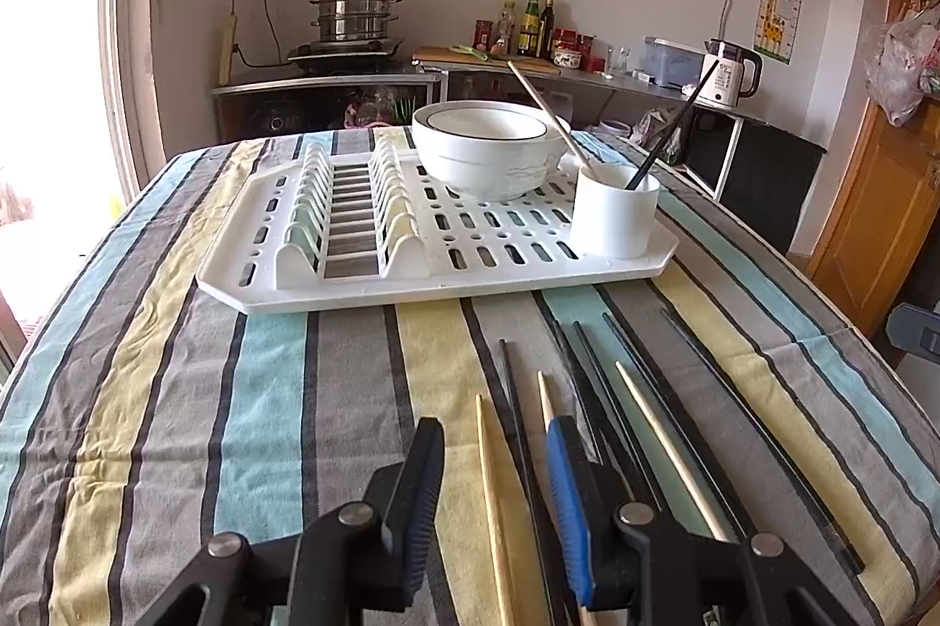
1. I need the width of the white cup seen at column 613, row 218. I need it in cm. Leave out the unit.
5.8
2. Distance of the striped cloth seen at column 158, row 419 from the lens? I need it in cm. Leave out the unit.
16.9
